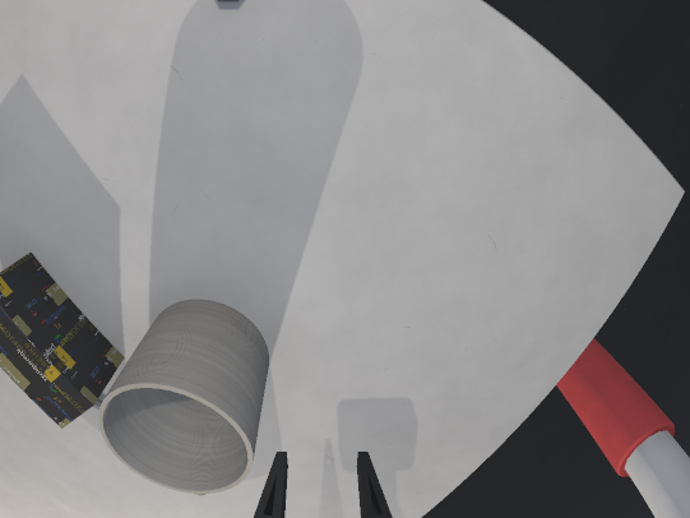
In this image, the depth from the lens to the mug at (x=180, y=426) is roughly two hundred fifty-eight millimetres.
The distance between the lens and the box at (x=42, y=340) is two hundred fourteen millimetres.
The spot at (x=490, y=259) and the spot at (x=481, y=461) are two hundred thirteen millimetres apart.
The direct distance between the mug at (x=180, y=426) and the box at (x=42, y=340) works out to one hundred fourteen millimetres.
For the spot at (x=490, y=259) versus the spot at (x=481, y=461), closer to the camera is the spot at (x=490, y=259).
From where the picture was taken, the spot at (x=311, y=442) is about three hundred nineteen millimetres away.
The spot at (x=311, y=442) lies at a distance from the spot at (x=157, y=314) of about one hundred sixty-four millimetres.
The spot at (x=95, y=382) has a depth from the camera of two hundred thirty-seven millimetres.
